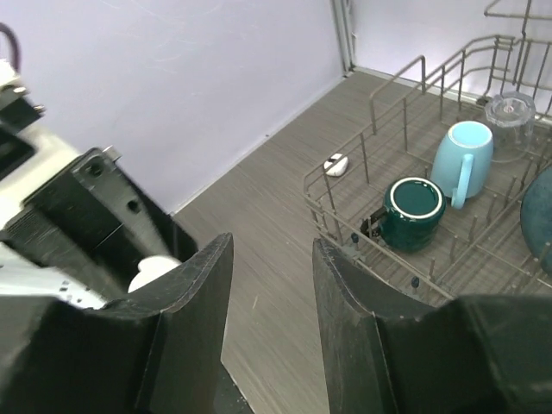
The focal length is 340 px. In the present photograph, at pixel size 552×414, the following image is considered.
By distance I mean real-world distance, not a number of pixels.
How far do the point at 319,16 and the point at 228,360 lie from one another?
2.611ft

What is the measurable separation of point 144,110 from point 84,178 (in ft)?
1.786

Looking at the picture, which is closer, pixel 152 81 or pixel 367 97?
pixel 152 81

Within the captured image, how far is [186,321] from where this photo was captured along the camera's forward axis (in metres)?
0.077

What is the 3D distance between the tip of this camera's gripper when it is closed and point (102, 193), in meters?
0.125

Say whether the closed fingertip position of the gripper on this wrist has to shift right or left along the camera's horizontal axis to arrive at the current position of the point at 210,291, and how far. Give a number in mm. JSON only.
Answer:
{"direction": "left", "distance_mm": 17}

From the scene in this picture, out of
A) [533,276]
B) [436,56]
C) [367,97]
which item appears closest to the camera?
[533,276]

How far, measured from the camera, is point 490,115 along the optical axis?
0.524 m

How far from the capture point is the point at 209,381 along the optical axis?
0.337 feet

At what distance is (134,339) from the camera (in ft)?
0.161

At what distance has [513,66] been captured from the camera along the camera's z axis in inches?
24.33

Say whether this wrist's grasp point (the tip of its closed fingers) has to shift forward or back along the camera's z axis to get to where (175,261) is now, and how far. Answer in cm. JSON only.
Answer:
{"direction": "forward", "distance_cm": 5.8}

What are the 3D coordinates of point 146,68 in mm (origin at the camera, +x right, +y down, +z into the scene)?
(-256, -270, 655)

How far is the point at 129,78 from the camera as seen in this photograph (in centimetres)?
64.8

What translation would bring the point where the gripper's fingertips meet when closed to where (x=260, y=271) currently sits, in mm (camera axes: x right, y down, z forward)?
(-27, 99, 461)

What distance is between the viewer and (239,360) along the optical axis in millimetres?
523

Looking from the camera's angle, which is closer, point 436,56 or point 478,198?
point 478,198

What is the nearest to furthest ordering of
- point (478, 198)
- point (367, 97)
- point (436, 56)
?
point (478, 198) < point (436, 56) < point (367, 97)

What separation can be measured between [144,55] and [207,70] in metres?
0.137

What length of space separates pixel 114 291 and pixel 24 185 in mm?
88

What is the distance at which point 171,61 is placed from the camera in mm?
679

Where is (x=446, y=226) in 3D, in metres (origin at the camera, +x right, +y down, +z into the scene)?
(0.278, 0.033, 0.552)

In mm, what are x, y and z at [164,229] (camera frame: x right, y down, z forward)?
(-80, 17, 240)

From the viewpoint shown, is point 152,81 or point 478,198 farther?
point 152,81

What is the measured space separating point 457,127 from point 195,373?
1.744 ft

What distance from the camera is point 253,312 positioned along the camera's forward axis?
1.855 feet

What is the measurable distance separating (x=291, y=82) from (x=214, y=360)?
86.4cm
